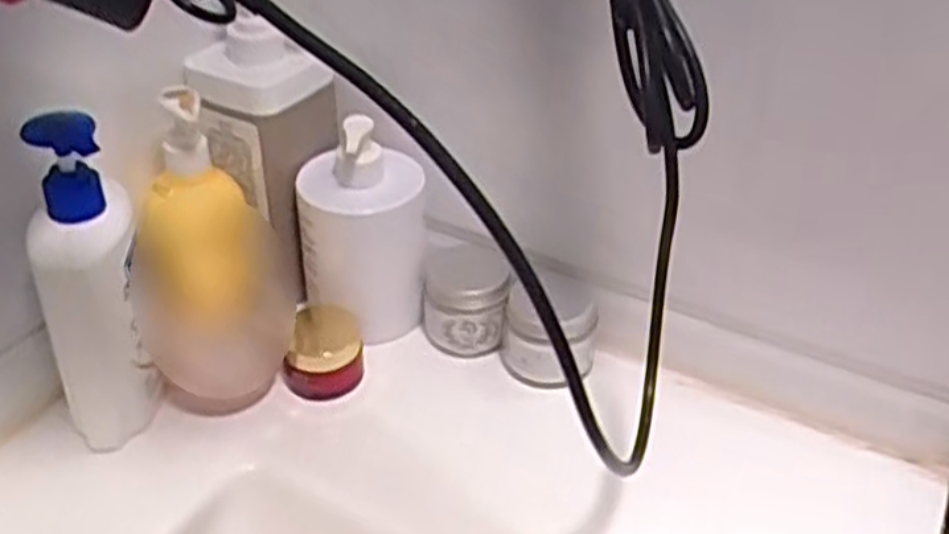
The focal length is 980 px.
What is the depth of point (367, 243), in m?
0.622
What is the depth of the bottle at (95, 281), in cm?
56.7
